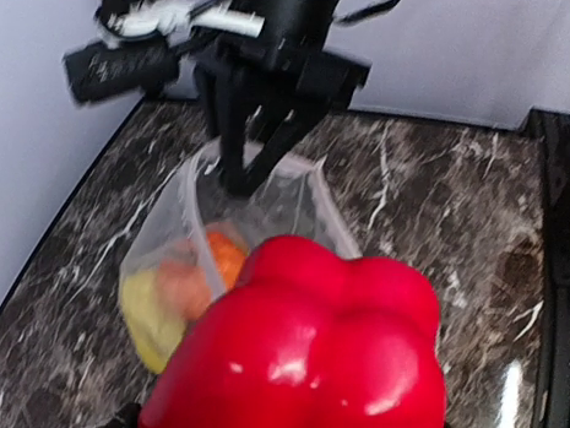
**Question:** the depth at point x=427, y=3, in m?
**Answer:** 0.526 metres

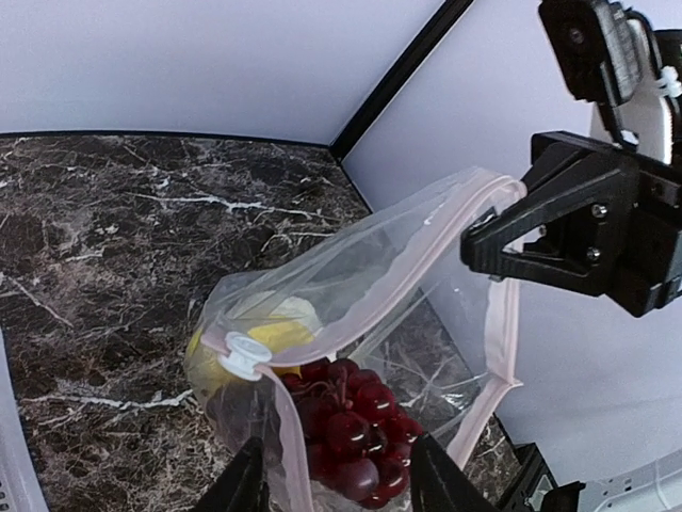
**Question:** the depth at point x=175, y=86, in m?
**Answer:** 0.464 metres

